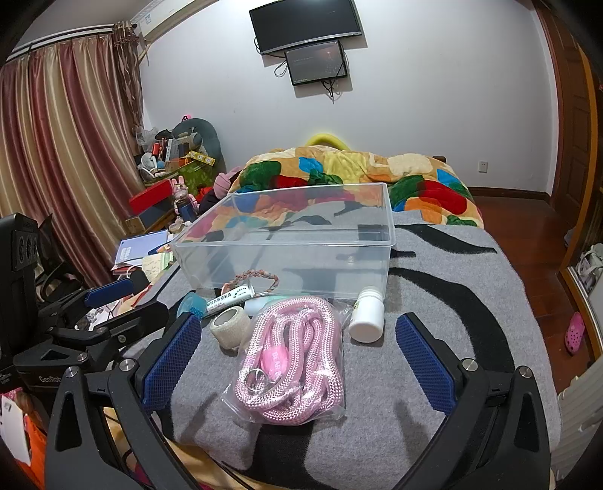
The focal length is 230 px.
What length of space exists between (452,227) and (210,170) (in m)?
1.826

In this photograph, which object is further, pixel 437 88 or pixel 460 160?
pixel 460 160

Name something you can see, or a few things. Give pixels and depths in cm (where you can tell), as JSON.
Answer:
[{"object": "small white pill bottle", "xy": [367, 314], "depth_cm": 18.1}, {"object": "bagged pink rope", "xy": [290, 357]}]

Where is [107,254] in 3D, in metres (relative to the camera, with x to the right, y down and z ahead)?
(-1.442, 0.030, 1.349)

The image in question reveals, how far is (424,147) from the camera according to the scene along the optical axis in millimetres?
1452

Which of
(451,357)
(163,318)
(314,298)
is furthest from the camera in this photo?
(314,298)

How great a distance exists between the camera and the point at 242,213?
0.399m

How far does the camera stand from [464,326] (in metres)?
0.167

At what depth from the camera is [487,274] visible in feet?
0.671

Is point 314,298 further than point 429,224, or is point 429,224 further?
point 429,224

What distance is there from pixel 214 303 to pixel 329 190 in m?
0.221

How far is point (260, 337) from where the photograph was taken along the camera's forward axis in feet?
0.595

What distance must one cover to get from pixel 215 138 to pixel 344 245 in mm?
1893

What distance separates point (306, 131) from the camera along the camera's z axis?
1.618 metres

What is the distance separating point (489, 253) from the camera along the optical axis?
0.230 m

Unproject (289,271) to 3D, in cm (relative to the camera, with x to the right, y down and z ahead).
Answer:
(-0.7, 2.1, 23.4)

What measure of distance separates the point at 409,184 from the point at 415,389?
68.4 cm

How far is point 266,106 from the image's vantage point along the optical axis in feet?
5.064
